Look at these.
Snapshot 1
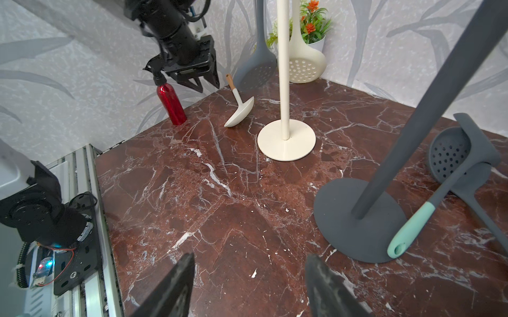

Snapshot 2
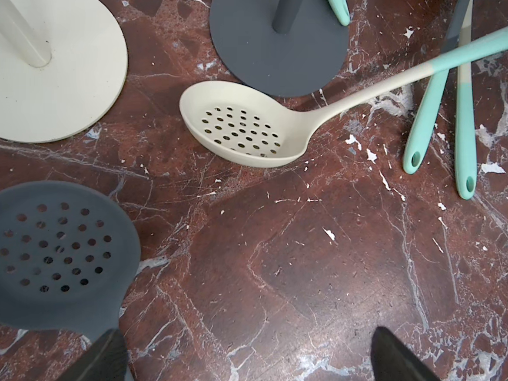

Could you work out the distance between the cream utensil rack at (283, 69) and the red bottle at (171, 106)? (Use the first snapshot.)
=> About 14 inches
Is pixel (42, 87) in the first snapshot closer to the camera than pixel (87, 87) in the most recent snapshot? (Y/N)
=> N
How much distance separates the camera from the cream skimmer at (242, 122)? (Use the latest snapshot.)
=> About 9 inches
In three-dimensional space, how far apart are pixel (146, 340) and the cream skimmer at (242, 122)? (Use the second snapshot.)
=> About 7 inches
